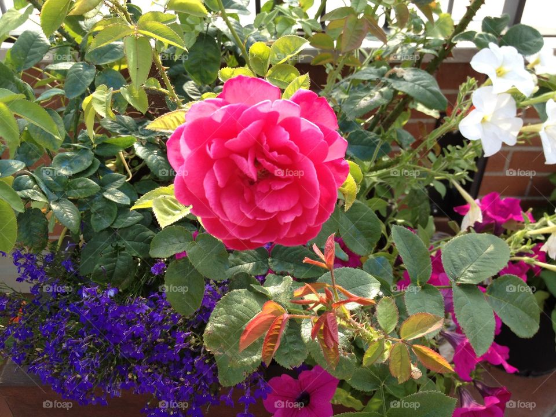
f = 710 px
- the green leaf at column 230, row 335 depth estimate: 45.2 cm.
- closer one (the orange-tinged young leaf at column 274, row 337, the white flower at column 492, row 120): The orange-tinged young leaf.
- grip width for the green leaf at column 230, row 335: 3.8 cm.
